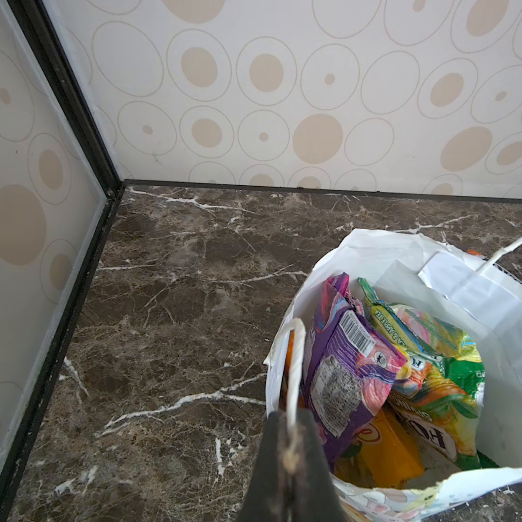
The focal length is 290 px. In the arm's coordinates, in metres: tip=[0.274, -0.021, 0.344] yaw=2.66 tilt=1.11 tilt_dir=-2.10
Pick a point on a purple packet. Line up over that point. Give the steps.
Purple packet: at (354, 363)
Spot straight below the gripper: (261, 477)
Error right in the image ~ 0.066 m
Error up in the image ~ 0.062 m
Image right, in the arm's axes = (cos(yaw), sin(yaw)) = (cos(2.66), sin(2.66)) = (-0.886, 0.463)
Image up, in the arm's axes = (-sin(yaw), cos(yaw)) = (-0.463, -0.886)
Move = error right * image right + error up * image up = 0.066 * (-0.886, 0.463) + 0.062 * (-0.463, -0.886) = (-0.087, -0.024) m
Target = tip + move = (0.274, -0.021) + (-0.087, -0.024) = (0.187, -0.045) m
Length of the move = sqrt((-0.087)**2 + (-0.024)**2) = 0.090 m
Lined up before moving (within 0.02 m)? 0.090 >= 0.02, so no
